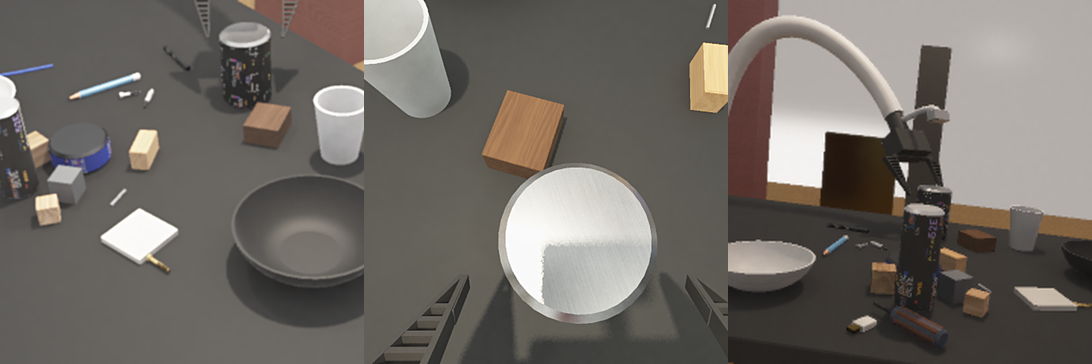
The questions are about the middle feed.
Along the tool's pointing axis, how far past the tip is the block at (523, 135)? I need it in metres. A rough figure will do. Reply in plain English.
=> Moving straight along its axis, the tool tip reaches the level of the block at (523, 135) after 0.12 m.
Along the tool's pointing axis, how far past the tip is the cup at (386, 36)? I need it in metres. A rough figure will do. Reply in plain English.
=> Moving straight along its axis, the tool tip reaches the level of the cup at (386, 36) after 0.15 m.
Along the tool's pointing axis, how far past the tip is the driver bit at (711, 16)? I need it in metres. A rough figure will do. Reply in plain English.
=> Moving straight along its axis, the tool tip reaches the level of the driver bit at (711, 16) after 0.24 m.
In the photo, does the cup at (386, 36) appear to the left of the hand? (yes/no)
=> Yes.
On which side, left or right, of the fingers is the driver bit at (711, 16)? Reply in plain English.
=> In this image, the driver bit at (711, 16) sits on the gripper's right.
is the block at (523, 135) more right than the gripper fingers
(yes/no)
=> No.
